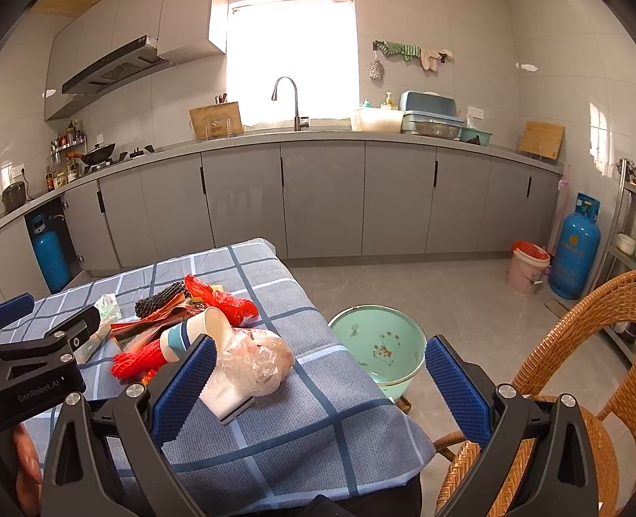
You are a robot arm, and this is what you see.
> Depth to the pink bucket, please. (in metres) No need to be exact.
1.1
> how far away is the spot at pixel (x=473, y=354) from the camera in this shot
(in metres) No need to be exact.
0.9
